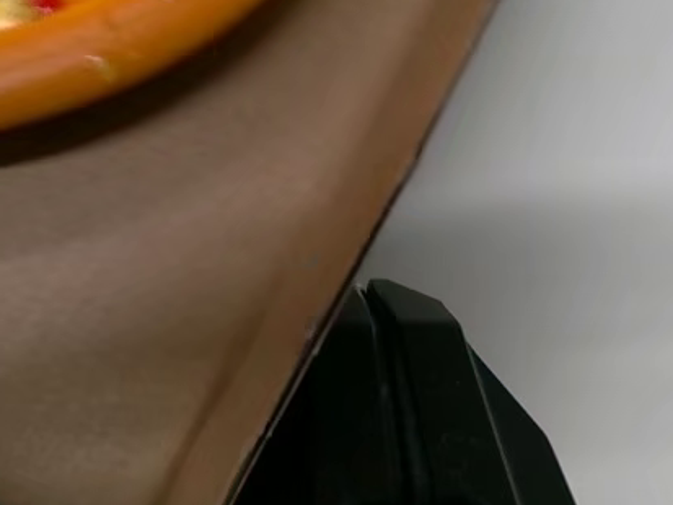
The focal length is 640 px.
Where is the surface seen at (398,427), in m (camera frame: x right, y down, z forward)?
(0.006, 0.018, 0.066)

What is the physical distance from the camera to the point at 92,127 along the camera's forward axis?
107 millimetres

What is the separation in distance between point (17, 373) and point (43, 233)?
2.4 cm

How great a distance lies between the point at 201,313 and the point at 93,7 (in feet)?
0.168

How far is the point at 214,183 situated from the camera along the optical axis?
0.110 m

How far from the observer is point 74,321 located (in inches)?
4.15

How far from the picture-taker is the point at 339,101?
0.113 m

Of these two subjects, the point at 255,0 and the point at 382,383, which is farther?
the point at 255,0

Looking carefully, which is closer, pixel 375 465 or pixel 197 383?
pixel 375 465

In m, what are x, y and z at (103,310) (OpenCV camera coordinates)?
(-0.039, 0.010, 0.106)

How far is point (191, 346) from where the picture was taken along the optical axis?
10.7 cm

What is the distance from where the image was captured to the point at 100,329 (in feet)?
0.347

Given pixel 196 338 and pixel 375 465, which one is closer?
pixel 375 465

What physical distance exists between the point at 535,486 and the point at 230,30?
0.085 m

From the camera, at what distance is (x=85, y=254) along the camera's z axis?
0.107 metres

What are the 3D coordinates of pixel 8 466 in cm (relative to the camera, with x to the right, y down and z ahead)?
(-5.3, 3.5, 10.2)

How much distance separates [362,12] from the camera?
0.369 feet

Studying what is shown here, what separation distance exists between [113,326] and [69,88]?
0.128 ft

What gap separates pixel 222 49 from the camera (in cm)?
10.8

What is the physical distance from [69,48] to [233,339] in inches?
2.06

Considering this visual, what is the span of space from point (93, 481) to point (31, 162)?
5.4 centimetres
